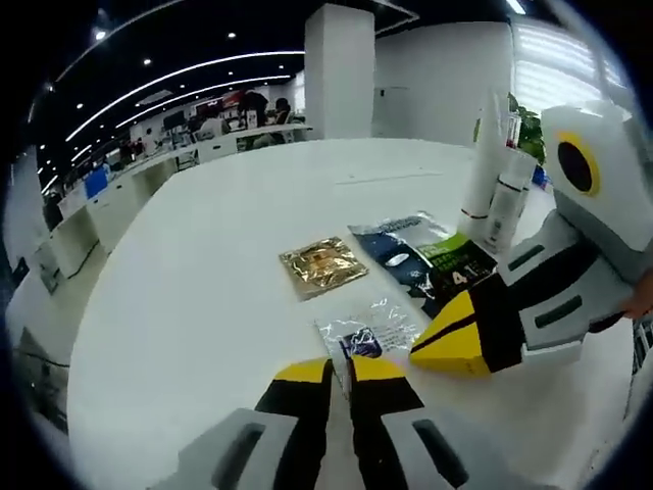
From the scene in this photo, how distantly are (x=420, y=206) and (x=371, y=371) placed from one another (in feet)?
0.86

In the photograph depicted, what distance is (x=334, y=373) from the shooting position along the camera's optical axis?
115mm

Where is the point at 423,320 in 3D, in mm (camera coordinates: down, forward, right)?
(45, 145, 64)

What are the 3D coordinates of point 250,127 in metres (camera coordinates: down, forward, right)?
(-1.812, 2.397, -1.178)

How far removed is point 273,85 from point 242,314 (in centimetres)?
592.4

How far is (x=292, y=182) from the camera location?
37.7 cm

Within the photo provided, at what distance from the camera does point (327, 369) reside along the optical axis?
0.319 ft

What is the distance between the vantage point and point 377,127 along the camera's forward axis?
3038 millimetres

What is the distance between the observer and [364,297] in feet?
0.54

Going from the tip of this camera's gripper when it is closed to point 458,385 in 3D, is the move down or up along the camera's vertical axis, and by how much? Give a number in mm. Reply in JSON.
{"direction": "down", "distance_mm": 28}

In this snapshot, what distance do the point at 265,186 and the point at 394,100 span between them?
126.66 inches

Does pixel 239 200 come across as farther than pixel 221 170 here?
No

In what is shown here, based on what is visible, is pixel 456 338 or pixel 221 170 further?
pixel 221 170

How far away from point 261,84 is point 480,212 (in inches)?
230.38

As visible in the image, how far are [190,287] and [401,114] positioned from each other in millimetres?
3318

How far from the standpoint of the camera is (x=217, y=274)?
18.4 cm

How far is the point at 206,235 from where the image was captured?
0.786 feet

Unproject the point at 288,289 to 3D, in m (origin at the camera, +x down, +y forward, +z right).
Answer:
(0.024, 0.170, -0.039)

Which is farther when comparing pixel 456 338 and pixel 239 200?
pixel 239 200

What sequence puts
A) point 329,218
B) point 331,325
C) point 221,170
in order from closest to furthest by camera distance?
1. point 331,325
2. point 329,218
3. point 221,170

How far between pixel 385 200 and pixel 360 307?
0.20 metres

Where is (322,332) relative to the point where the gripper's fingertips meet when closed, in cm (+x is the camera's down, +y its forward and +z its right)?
(-0.1, 1.5, -0.6)

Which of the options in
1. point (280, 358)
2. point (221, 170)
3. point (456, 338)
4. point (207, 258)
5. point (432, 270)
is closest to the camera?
point (456, 338)

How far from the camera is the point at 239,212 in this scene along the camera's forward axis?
0.929 ft

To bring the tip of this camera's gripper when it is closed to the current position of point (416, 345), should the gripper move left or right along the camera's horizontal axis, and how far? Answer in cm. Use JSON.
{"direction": "right", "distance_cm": 5.0}

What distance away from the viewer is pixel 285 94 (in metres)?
4.14

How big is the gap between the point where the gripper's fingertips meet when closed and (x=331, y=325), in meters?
0.02
